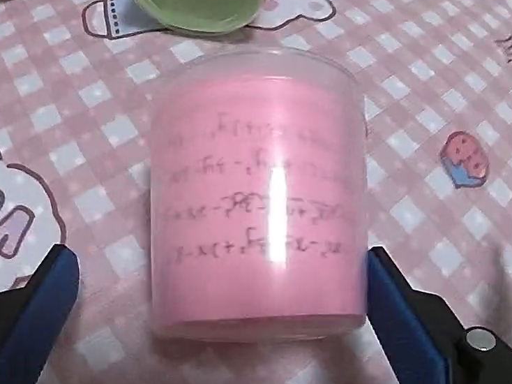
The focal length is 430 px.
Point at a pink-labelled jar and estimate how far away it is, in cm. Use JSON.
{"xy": [258, 137], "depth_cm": 10.2}
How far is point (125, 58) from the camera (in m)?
0.197
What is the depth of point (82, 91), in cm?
18.4
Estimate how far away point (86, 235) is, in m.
0.145
